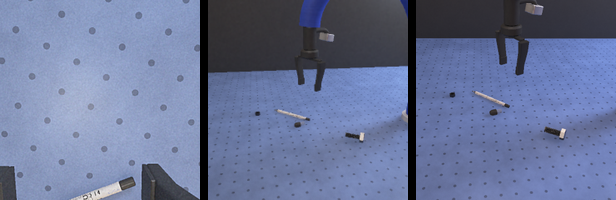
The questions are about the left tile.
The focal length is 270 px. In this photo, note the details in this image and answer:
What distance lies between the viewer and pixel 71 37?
244 mm

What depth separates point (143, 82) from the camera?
252 mm

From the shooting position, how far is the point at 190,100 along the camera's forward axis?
0.843 feet

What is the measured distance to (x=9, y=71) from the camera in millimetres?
244

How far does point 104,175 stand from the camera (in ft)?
0.85

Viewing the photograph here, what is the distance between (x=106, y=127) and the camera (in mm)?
255

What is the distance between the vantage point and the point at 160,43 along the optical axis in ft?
0.82

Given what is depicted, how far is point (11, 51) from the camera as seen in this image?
0.794 ft

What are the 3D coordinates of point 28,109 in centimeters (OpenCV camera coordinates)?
(-6.7, 0.9, 24.8)

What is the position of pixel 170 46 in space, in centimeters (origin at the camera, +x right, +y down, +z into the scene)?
(6.3, -4.7, 25.1)

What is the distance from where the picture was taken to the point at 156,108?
0.26 meters
